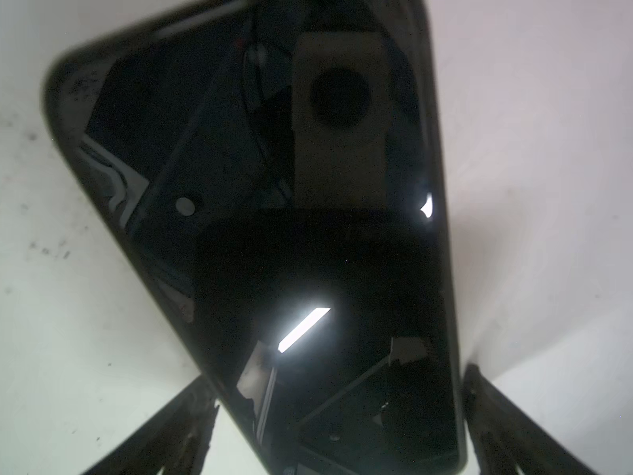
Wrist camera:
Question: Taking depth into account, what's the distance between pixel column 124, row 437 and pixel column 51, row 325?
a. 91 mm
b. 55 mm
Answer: b. 55 mm

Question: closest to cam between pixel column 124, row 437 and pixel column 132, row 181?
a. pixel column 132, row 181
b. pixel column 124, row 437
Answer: a. pixel column 132, row 181

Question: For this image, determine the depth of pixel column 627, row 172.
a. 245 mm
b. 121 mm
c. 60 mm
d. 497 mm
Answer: c. 60 mm

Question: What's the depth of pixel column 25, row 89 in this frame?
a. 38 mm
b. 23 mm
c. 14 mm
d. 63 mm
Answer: d. 63 mm

